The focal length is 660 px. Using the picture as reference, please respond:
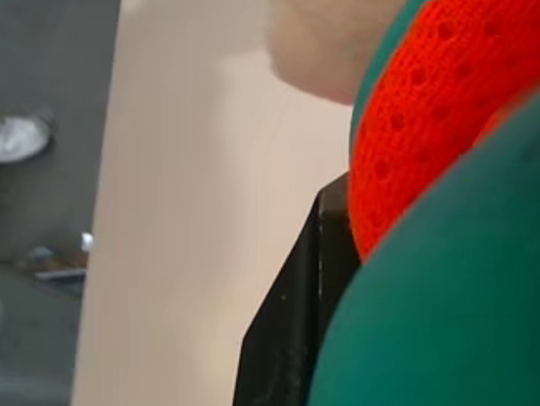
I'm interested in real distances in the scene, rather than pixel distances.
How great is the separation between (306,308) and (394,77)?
25 mm

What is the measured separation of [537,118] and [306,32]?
0.050 metres

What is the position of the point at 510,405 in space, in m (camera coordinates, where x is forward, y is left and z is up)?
(0.059, -0.022, -0.018)

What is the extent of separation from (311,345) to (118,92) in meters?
0.318

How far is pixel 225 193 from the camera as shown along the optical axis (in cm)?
31.7

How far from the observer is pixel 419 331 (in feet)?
0.194

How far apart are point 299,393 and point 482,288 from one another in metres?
0.021

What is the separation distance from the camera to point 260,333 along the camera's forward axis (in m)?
0.079

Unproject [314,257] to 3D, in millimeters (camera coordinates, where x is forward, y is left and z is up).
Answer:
(74, -5, -6)

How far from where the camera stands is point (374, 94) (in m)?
0.063

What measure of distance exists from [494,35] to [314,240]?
0.102 ft

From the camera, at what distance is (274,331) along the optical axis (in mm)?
73

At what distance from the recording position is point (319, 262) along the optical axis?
7.3 centimetres

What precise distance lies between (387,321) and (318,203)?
0.080 feet

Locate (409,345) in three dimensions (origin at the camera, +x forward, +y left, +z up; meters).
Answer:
(0.060, -0.013, -0.013)

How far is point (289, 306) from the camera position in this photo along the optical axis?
0.071 meters

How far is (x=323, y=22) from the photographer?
0.304ft

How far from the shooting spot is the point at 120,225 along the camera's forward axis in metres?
0.317
